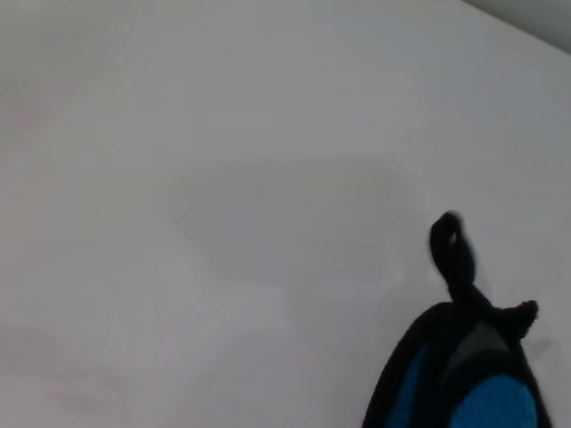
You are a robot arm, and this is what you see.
The estimated depth of the bare table at (177,155) from the camera is 13.1 inches.
Pixel (22,174) appears at a camera distance of 12.9 inches.
Of pixel (18,366) and pixel (389,167), the more distant from the viewpoint is pixel (389,167).
In camera coordinates, pixel (148,267) has a depth of 11.9 inches.
Relative to the camera, pixel (552,172) is deeper than pixel (199,381) by 1.7 inches.
The distance from the bare table at (177,155) to pixel (148,267) is 2.4 inches.
From where the picture was taken, pixel (564,264) is about 11.5 inches away.
The actual distance between pixel (18,366) and pixel (22,174) is close to 3.7 inches.
